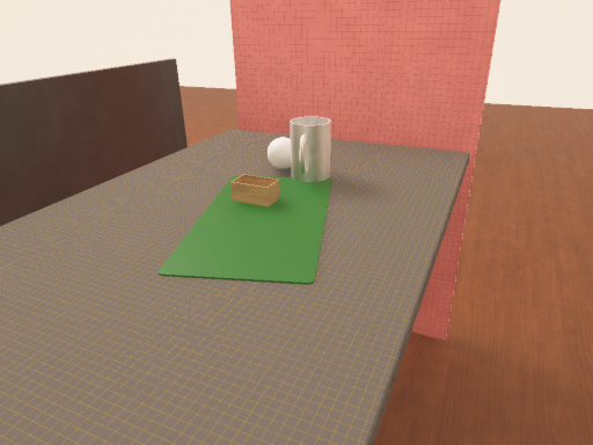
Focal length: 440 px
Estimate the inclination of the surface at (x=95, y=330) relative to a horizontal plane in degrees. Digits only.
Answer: 0
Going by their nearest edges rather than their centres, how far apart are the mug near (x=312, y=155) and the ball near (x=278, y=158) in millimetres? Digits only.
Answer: 7
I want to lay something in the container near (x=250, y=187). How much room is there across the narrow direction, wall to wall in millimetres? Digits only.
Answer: 40
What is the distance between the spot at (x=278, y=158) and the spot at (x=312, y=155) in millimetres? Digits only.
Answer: 95
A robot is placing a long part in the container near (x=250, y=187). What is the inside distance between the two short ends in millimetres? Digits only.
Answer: 70
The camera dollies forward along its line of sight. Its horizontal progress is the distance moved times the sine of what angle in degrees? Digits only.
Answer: 64
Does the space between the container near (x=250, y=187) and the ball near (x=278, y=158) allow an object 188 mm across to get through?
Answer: no
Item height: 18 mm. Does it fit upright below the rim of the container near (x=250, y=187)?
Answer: yes
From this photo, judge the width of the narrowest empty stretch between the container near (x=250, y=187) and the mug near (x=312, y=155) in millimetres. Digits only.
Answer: 61
